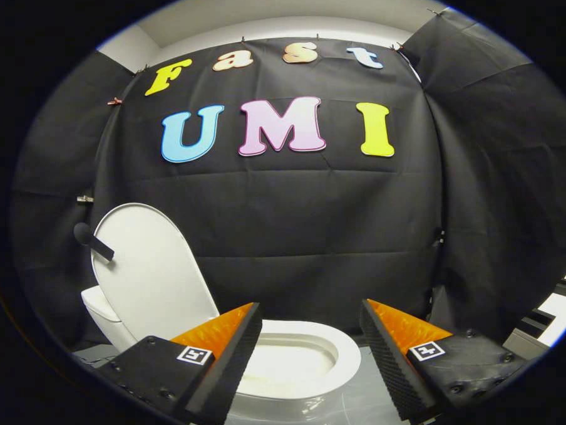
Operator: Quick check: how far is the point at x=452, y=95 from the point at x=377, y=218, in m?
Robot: Roughly 0.848 m.
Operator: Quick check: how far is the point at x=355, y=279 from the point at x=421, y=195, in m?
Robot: Roughly 0.508 m.
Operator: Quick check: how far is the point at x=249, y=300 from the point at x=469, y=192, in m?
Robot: Roughly 1.060 m.
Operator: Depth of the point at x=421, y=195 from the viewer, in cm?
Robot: Roughly 74.8 cm.
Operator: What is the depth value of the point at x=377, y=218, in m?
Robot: Roughly 0.752 m.
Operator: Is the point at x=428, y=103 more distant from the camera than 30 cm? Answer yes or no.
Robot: Yes.
